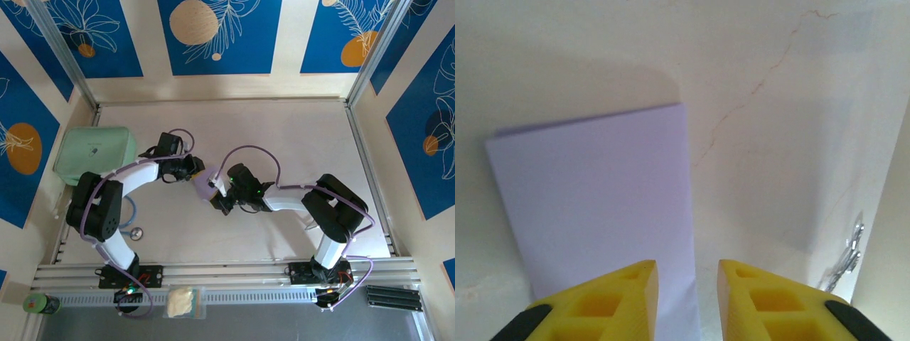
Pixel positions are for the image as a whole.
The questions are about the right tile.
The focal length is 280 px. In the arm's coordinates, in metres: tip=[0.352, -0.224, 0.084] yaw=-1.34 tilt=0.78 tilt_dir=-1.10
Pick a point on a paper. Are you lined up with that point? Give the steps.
Paper: at (597, 199)
Spot straight below the gripper: (595, 214)
Error right in the picture ≈ 0.003 m
Error up in the picture ≈ 0.008 m
Picture right, in the arm's axes = (cos(yaw), sin(yaw)) = (cos(-1.34), sin(-1.34)) = (0.229, -0.973)
Picture up, in the arm's axes = (-sin(yaw), cos(yaw)) = (0.973, 0.229)
Move = error right · picture right + error up · picture up = 0.003 · (0.229, -0.973) + 0.008 · (0.973, 0.229) = (0.008, -0.001) m
New position = tip + move = (0.352, -0.224) + (0.008, -0.001) = (0.360, -0.225) m
Length of the move = √(0.008² + (-0.001)²) = 0.008 m
Lined up (within 0.02 m)? 0.008 < 0.02, so yes
